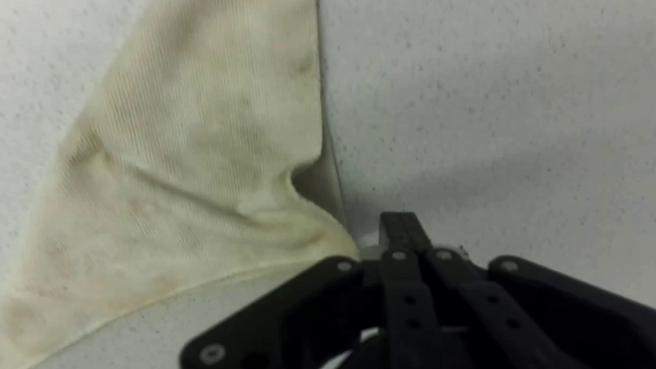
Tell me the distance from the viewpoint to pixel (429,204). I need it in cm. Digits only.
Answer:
30.8
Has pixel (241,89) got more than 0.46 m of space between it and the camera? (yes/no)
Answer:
no
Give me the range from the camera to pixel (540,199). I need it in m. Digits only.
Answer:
0.325
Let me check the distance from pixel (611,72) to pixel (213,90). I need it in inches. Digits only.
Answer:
11.1
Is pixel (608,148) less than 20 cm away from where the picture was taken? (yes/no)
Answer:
no
